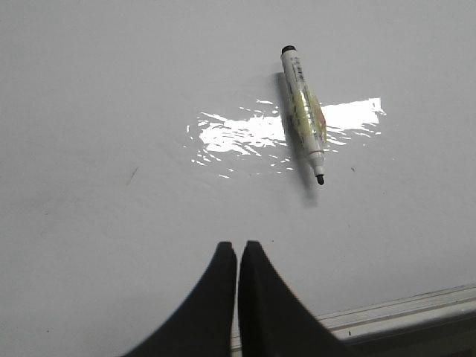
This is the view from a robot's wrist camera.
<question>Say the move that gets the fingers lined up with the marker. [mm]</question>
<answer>58 millimetres right / 6 millimetres up</answer>
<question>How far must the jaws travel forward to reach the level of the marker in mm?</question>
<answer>~194 millimetres</answer>
